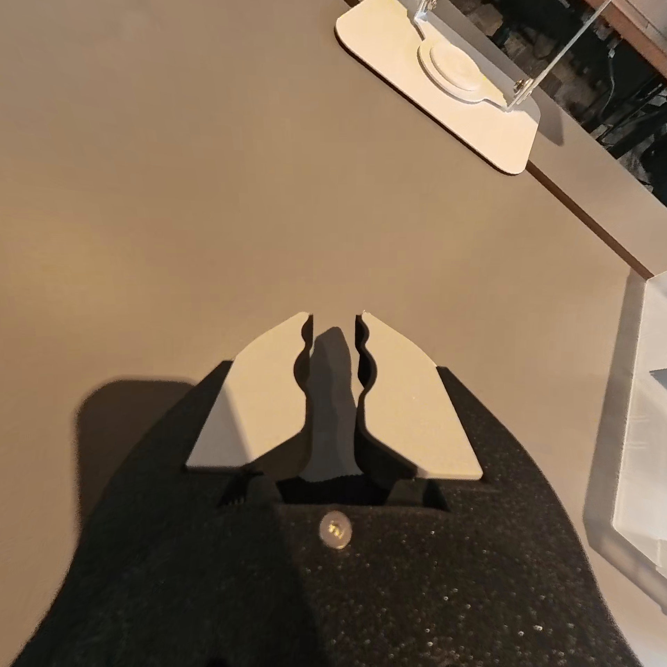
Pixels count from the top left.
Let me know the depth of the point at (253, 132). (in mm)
191 mm
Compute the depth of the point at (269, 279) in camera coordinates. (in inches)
6.4 in
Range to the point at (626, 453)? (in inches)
8.1 in
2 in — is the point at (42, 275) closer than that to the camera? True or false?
false
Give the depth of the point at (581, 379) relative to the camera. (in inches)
8.7 in
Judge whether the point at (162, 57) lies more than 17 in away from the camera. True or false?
false
